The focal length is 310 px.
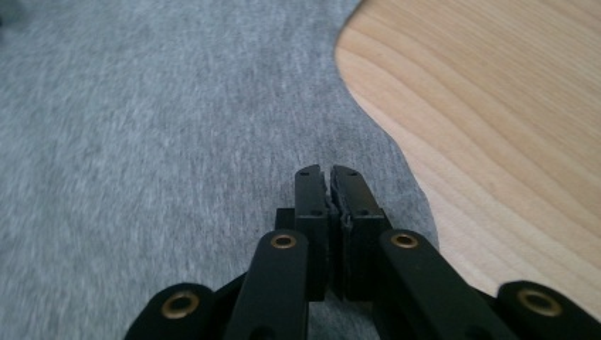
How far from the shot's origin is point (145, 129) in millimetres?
107

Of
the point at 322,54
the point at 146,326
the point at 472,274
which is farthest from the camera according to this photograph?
the point at 322,54

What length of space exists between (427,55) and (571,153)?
0.074m

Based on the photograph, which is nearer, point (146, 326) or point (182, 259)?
point (146, 326)

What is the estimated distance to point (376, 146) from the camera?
0.102 metres

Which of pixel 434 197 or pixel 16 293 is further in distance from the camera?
pixel 434 197

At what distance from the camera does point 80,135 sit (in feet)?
0.337

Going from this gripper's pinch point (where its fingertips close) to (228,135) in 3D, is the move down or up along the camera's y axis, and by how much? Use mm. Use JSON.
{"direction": "up", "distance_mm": 19}

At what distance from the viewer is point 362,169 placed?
0.323 feet

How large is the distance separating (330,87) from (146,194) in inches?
3.00

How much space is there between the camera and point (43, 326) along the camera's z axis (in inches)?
3.28

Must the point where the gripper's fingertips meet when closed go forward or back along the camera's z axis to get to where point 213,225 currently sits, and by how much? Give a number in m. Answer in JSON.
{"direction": "back", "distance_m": 0.020}

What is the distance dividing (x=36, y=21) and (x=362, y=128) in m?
0.148

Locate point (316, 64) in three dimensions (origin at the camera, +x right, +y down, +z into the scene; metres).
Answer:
(0.007, -0.044, 0.127)

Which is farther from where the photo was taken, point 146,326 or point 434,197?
point 434,197

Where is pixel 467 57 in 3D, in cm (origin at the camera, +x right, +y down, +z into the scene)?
(8.1, -5.4, 14.8)

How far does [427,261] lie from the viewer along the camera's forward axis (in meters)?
0.063

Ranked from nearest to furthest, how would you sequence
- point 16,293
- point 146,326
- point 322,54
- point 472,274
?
point 146,326
point 16,293
point 472,274
point 322,54

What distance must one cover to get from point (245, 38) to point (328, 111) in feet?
0.176

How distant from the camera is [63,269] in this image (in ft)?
0.291

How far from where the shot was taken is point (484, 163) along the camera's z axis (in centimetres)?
12.5

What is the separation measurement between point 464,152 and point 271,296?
0.106 meters

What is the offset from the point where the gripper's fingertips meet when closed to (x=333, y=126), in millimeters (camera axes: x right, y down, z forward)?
(3, -22, -4)

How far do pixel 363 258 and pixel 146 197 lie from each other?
6.7cm

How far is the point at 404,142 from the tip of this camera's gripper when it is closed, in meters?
0.042

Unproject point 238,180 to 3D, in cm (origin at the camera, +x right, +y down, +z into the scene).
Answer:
(-1.9, 0.3, 9.8)

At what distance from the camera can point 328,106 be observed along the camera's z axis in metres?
0.114
